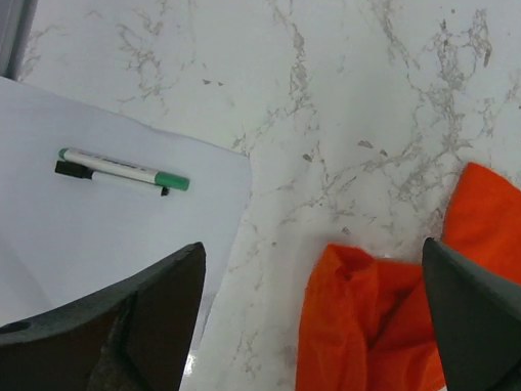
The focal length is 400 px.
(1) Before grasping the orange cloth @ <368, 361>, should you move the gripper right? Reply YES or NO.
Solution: YES
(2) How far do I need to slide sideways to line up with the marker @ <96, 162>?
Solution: left: 20.8cm
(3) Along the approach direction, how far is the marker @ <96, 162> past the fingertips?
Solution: about 19.2cm
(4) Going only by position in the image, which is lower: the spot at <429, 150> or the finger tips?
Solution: the finger tips
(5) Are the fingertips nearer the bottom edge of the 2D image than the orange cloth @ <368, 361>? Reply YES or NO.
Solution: NO
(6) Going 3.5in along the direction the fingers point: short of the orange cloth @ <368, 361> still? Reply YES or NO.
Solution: NO
